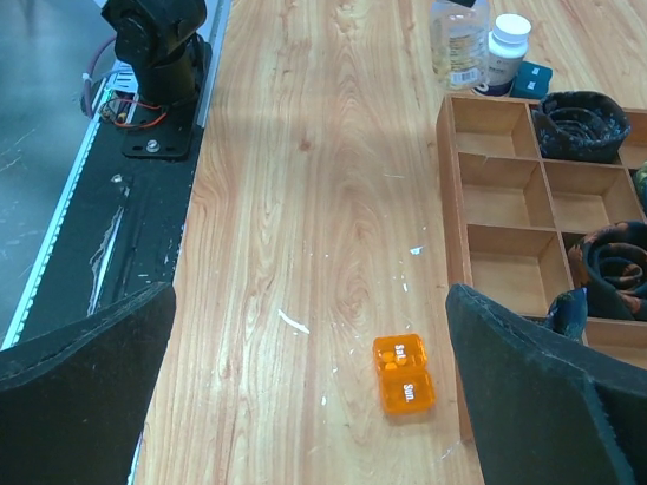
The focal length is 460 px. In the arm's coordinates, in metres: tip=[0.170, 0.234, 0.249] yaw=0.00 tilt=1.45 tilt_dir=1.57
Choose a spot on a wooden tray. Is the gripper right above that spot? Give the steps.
Wooden tray: at (517, 208)
Going straight down, the gripper lands at: (300, 433)
Offset right in the picture ~ 0.215 m
Offset up in the picture ~ 0.217 m
Picture right, in the arm's axes = (cos(yaw), sin(yaw)) = (cos(0.00), sin(0.00)) = (1.000, 0.000)
Picture up, in the arm's axes = (-sin(yaw), cos(yaw)) = (0.000, 1.000)
Move = offset right * picture right + offset up * picture up = 0.215 * (1.000, 0.000) + 0.217 * (0.000, 1.000) = (0.215, 0.217) m
Target = tip + move = (0.170, 0.234) + (0.215, 0.217) = (0.385, 0.451) m
Distance to move = sqrt(0.215**2 + 0.217**2) = 0.305 m
Lined up (within 0.02 m)? 0.305 >= 0.02, so no
